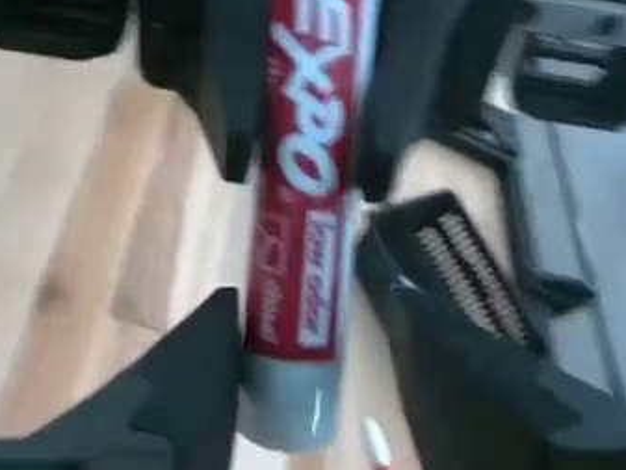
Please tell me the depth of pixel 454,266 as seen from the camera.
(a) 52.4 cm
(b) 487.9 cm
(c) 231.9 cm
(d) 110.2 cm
(a) 52.4 cm

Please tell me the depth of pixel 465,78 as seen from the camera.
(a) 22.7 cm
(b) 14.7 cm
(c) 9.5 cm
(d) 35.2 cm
(b) 14.7 cm

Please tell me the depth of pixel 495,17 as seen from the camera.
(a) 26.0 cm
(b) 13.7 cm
(b) 13.7 cm

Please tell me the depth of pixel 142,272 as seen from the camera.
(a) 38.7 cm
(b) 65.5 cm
(a) 38.7 cm

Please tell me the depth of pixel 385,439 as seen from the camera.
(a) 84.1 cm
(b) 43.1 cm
(b) 43.1 cm

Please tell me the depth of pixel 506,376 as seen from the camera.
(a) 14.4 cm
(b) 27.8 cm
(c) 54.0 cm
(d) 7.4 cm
(d) 7.4 cm

